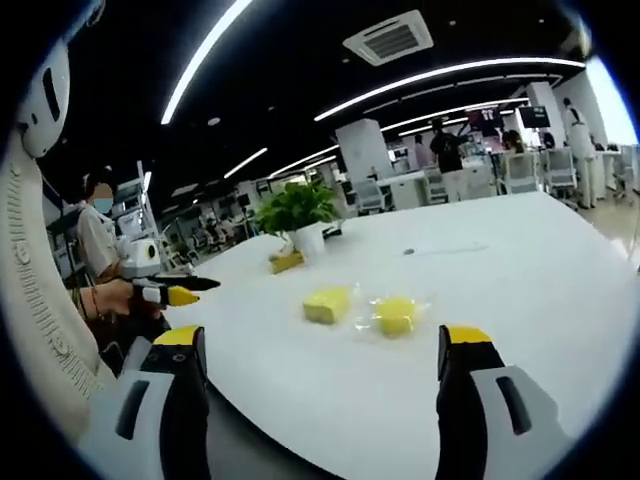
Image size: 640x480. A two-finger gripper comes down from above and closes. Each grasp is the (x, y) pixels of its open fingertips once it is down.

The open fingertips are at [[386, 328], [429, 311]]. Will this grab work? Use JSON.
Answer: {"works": false, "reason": "finger_hits_object"}

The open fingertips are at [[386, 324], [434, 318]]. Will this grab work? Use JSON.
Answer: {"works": false, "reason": "finger_hits_object"}

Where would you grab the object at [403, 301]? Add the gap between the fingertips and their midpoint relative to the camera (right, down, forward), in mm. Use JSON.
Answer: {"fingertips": [[374, 326], [422, 315]], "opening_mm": 90, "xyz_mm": [140, 153, 341]}

